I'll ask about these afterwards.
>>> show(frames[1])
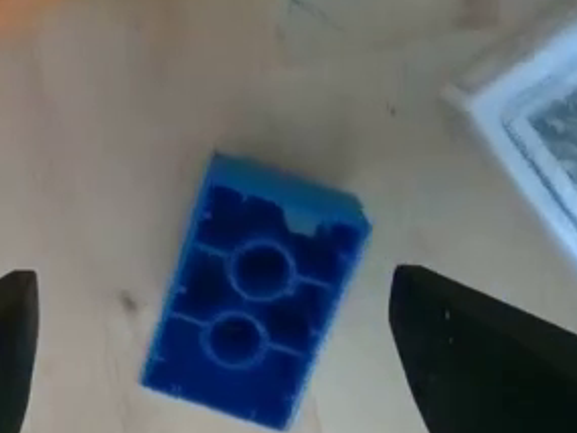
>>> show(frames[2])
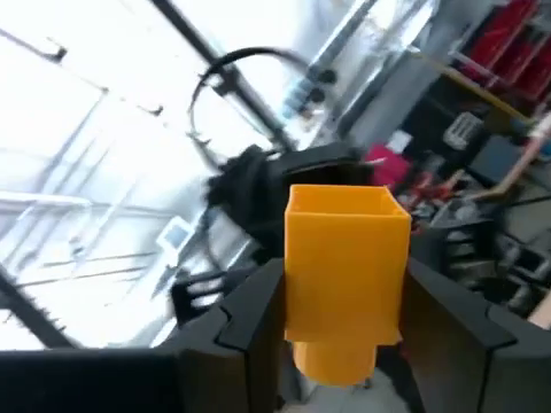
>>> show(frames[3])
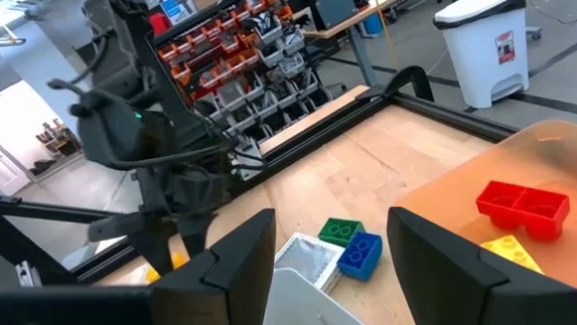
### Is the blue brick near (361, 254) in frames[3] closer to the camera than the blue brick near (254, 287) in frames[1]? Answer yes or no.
no

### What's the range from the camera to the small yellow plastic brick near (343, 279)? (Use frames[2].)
approx. 9.6 centimetres

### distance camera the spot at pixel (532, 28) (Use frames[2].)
approx. 381.5 centimetres

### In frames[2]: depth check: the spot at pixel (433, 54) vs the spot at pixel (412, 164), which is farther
the spot at pixel (433, 54)

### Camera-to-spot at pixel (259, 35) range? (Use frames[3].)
approx. 204.9 centimetres

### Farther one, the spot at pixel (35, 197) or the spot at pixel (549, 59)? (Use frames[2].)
the spot at pixel (549, 59)

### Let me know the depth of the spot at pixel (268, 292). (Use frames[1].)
approx. 13.1 centimetres

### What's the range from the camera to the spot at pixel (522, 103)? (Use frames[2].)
approx. 378.1 centimetres

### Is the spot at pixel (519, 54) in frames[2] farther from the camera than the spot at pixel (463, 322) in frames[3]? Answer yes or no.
yes

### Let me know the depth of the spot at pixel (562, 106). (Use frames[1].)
approx. 12.6 centimetres

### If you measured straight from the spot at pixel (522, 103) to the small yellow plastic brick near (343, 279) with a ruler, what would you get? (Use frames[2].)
approx. 467.6 centimetres

